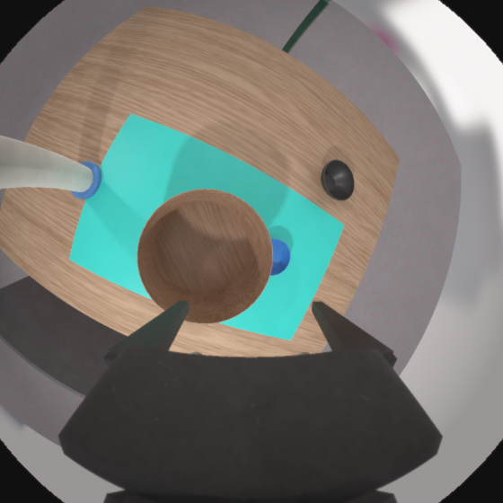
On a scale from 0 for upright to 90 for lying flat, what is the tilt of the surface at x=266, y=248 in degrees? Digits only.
0
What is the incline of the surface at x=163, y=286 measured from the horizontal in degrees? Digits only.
88
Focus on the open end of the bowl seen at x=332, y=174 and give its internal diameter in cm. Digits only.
10.9
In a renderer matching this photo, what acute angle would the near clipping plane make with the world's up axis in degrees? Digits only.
71
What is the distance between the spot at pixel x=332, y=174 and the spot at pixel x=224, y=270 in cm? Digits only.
40.5
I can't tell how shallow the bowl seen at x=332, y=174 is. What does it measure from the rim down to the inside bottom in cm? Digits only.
4.9
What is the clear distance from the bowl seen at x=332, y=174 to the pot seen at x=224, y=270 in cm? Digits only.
22.4
